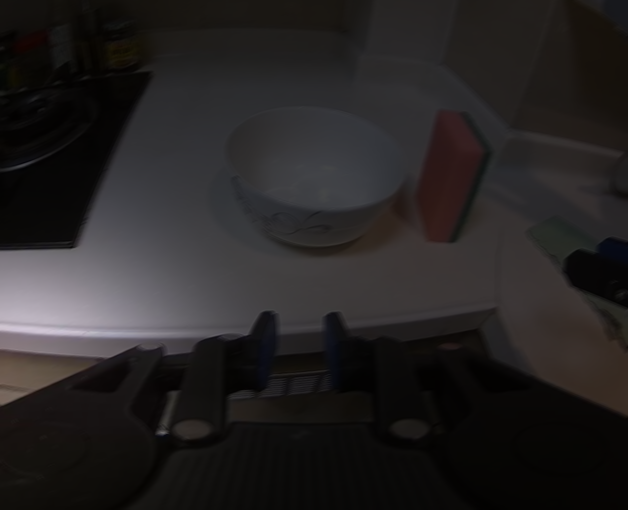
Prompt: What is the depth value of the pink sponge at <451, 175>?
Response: Depth: 0.297 metres.

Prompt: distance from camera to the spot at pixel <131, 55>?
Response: 0.533 metres.

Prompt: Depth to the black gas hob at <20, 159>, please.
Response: It's 0.349 metres away.

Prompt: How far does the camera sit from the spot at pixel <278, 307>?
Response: The spot at pixel <278, 307> sits about 0.286 metres away.

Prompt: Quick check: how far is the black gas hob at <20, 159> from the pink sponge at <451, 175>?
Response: They're about 0.491 metres apart.

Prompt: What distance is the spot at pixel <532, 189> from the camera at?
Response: Depth: 0.449 metres.

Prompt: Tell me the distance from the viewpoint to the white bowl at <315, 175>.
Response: Around 0.375 metres.

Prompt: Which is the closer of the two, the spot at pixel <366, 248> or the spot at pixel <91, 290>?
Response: The spot at pixel <91, 290>, it seems.

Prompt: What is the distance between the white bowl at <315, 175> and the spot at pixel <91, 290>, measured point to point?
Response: Around 0.242 metres.

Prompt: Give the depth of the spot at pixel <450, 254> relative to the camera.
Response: The depth is 0.347 metres.

